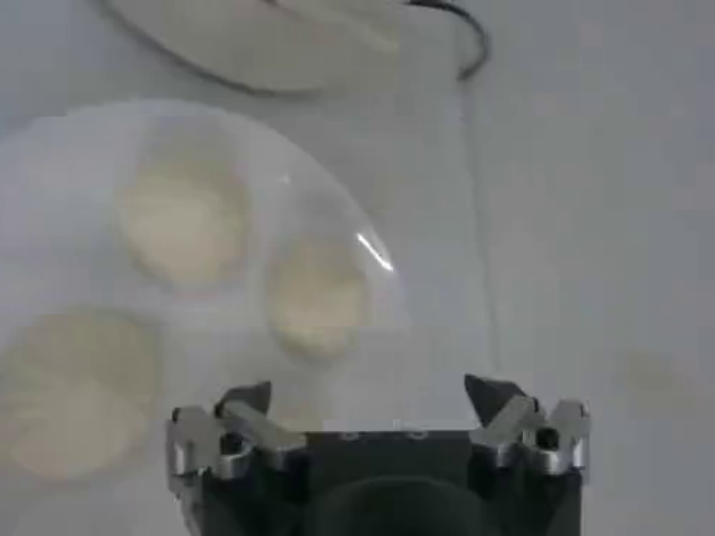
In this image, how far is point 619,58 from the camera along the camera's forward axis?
60.3cm

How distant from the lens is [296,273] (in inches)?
13.70

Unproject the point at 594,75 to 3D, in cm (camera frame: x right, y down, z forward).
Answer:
(28.9, -23.5, 58.1)

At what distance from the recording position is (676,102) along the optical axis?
0.611 meters

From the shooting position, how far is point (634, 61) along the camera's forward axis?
0.606m

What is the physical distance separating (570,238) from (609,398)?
157 mm

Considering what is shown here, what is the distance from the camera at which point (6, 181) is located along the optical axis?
0.240m

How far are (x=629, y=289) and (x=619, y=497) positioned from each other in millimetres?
199

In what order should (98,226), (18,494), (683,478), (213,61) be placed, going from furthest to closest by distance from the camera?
1. (683,478)
2. (213,61)
3. (98,226)
4. (18,494)

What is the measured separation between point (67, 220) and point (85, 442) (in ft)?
0.394

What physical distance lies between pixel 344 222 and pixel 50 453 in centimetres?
23.7

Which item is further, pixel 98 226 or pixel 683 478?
pixel 683 478

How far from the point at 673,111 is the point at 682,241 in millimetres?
192

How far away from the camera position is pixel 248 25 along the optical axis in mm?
357

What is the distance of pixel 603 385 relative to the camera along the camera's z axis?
0.434m

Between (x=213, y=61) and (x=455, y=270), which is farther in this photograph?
(x=455, y=270)

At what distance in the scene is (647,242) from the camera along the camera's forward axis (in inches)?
20.01

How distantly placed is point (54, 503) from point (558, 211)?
47.4 cm

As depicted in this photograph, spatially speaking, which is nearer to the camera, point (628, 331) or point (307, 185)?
point (307, 185)

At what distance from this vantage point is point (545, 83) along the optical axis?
559mm

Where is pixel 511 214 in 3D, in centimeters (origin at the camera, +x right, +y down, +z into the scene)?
(16.2, -5.5, 50.1)

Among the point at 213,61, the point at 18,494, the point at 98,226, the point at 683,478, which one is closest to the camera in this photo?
the point at 18,494

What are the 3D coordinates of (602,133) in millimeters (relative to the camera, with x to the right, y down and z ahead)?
(280, -154, 546)
